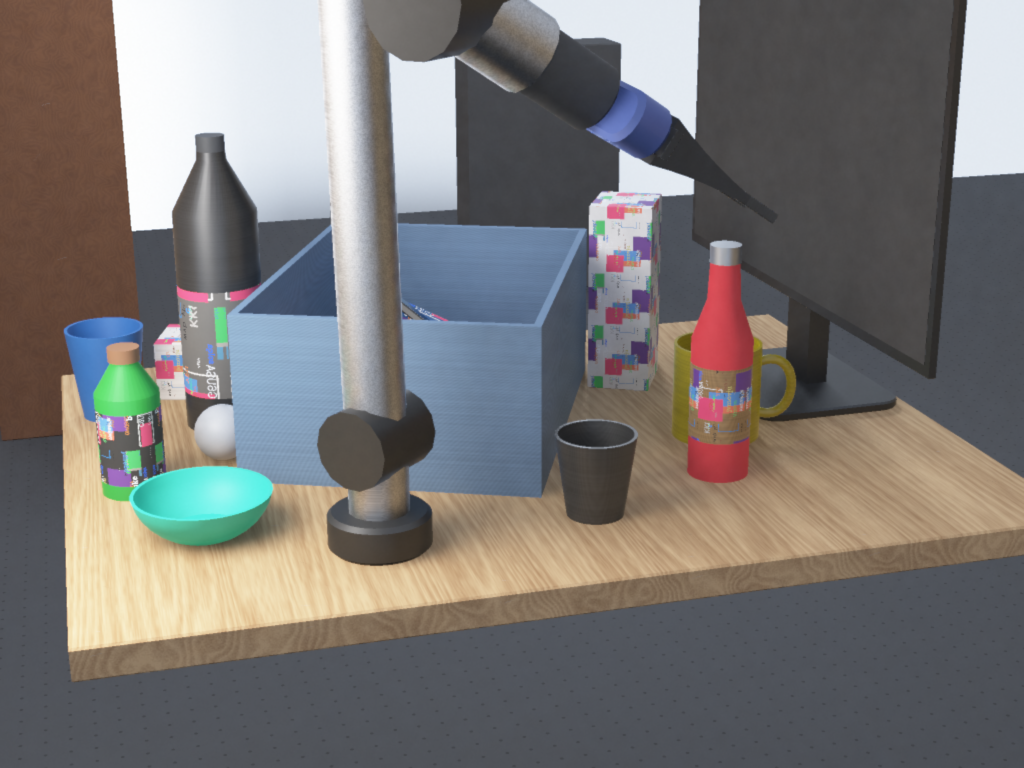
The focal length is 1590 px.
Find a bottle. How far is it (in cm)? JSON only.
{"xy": [212, 270], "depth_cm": 162.2}
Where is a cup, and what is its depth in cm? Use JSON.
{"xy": [595, 468], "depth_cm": 142.3}
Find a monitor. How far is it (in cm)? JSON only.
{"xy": [835, 176], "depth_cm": 166.0}
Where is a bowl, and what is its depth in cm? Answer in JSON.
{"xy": [201, 502], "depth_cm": 147.5}
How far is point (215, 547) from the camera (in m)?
1.41
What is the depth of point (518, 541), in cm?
141.6
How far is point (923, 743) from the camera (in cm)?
256.6
